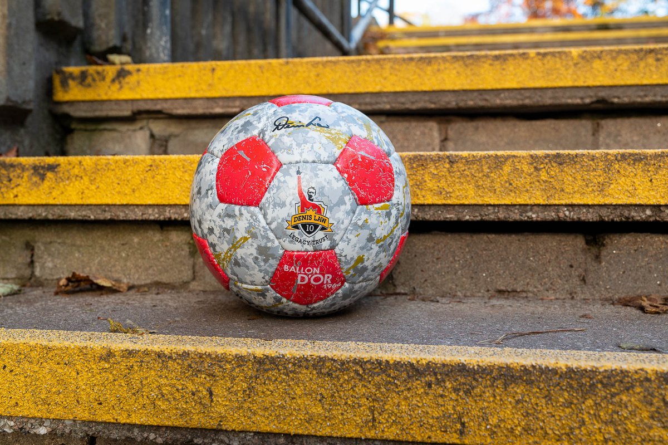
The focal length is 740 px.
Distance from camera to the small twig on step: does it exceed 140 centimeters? No
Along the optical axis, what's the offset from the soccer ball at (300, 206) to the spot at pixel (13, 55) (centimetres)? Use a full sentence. The spot at pixel (13, 55) is farther from the camera than the soccer ball at (300, 206) by 31.9 centimeters.
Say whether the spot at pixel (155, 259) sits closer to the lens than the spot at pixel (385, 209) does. No
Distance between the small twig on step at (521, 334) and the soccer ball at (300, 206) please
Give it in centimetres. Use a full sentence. As the crow flies, the small twig on step at (521, 334) to the soccer ball at (300, 206) is 24.7 centimeters.
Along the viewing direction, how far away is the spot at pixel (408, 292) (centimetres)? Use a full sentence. From the lens, the spot at pixel (408, 292) is about 91.3 centimeters away.
